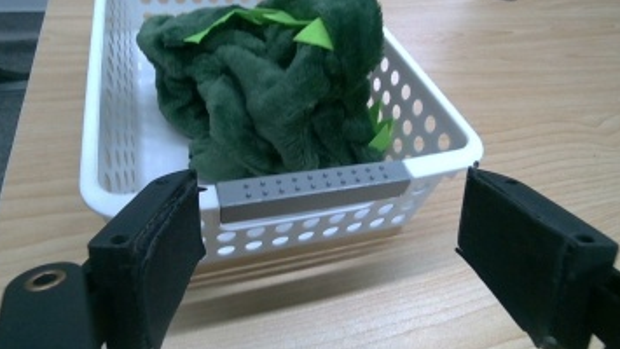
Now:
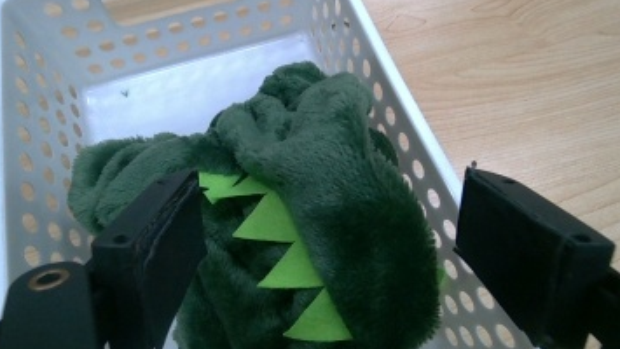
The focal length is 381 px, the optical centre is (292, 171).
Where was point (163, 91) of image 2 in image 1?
hidden
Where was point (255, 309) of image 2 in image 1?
[268, 67]
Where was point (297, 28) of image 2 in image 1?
hidden
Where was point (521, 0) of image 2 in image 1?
[448, 36]
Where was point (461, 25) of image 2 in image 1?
[408, 41]
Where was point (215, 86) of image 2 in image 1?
hidden
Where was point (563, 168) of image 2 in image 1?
[478, 118]
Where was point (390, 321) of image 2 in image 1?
[355, 36]
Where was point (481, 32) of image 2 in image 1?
[421, 46]
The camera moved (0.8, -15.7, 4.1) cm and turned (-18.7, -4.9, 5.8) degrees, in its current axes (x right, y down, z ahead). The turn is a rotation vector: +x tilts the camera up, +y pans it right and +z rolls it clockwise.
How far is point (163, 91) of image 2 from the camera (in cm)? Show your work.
In image 1: hidden, so can't triangulate
Estimated depth ≈ 24.5 cm
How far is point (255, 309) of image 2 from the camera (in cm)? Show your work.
In image 1: (268, 67)
Lens distortion: small
Without the rotation = (268, 67) rotated by (18.7, 4.9, -5.8) degrees = (281, -83)
Shift in y = -83 − 309 = -392 px
Pixels from centre = -83 − 171 = -254 px
Depth = (focal length × move down − pixels from centre × move ahead) ÷ shift = (381 × (-15.7) − (-254) × 4.1) ÷ (-392) = (-5981.7 − (-1041.4)) ÷ (-392) = -4940.3 ÷ (-392) = 12.6 cm
